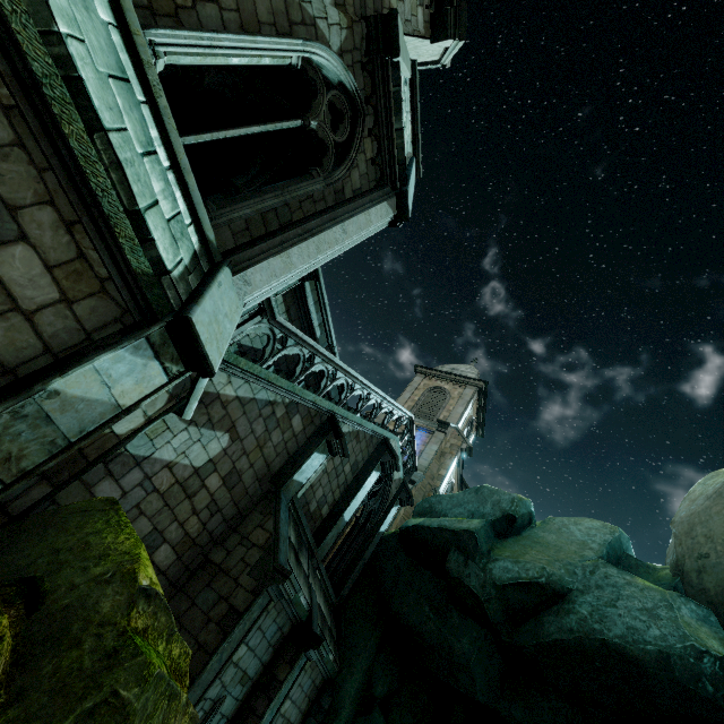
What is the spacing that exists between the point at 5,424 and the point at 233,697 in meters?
7.74

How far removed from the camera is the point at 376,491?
14805 millimetres

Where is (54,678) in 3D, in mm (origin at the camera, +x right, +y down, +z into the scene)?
(-1950, 2008, 2299)

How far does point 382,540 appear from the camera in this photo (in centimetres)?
1392

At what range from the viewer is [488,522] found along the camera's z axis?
10.8m

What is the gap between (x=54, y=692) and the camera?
222cm

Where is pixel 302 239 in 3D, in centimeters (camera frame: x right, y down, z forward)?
(-104, -215, 634)

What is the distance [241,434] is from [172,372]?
366cm

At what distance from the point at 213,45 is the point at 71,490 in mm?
6159

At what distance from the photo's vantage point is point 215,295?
14.7ft

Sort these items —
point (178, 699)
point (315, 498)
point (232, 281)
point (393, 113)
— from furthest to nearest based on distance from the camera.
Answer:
point (315, 498), point (393, 113), point (232, 281), point (178, 699)

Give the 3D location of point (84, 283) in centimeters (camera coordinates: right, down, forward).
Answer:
(-263, -74, 343)

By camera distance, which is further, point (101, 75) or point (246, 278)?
point (246, 278)

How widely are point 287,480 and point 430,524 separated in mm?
5996

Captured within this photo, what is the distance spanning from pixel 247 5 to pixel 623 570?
13.1m

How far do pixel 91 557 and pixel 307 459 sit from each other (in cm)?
577

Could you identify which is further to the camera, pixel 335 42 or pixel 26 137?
pixel 335 42

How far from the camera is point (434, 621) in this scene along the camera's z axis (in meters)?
10.4

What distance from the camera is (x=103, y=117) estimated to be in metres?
3.11

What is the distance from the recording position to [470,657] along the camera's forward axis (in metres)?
9.24

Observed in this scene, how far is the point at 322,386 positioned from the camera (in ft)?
30.5

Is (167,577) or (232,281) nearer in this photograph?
(232,281)

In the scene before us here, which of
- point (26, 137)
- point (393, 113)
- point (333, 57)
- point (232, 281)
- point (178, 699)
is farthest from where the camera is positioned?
point (393, 113)
